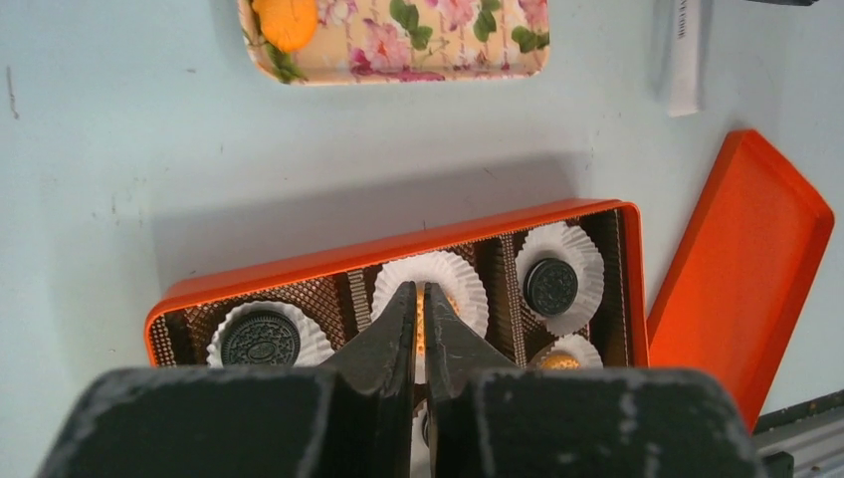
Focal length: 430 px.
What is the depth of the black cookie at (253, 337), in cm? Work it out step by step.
Physical size ≈ 4.4 cm
Opposite edges: (224, 337), (300, 338)
Size in pixels = √((300 − 224)² + (338 − 337)²) = 76 px
Depth = focal length × physical size / size in pixels = 430 × 4.4 / 76 = 24.9 cm
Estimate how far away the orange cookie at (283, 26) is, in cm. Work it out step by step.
Physical size ≈ 3.1 cm
Opposite edges: (261, 26), (316, 26)
Size in pixels = 316 − 261 = 55 px
Depth = focal length × physical size / size in pixels = 430 × 3.1 / 55 = 24.2 cm
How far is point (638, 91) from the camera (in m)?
0.376
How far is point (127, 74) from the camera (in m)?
0.234
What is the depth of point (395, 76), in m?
0.281
